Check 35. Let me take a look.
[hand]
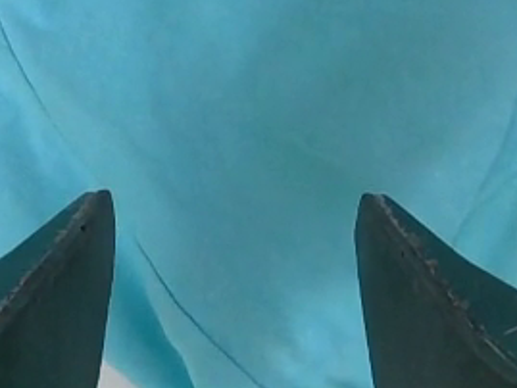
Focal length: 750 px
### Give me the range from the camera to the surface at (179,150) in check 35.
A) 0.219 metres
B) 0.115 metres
A) 0.219 metres

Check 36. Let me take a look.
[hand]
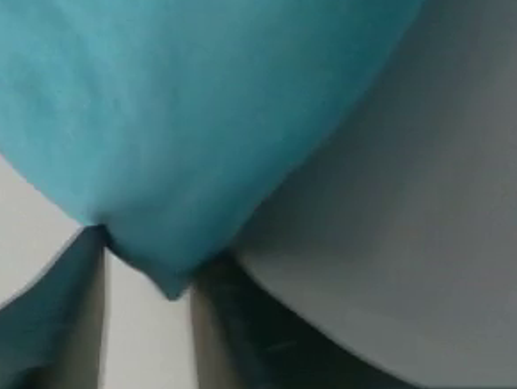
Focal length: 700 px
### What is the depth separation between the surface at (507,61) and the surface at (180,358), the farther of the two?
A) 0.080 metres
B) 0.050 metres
A) 0.080 metres

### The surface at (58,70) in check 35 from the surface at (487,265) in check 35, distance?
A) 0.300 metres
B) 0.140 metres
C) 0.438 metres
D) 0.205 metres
B) 0.140 metres

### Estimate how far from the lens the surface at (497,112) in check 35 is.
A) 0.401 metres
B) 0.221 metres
B) 0.221 metres

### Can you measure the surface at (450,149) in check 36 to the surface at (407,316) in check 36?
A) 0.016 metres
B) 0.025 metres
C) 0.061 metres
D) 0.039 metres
D) 0.039 metres

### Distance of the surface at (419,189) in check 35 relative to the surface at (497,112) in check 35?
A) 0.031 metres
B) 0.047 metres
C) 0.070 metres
A) 0.031 metres

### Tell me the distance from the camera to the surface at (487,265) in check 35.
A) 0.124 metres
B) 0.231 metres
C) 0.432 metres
B) 0.231 metres

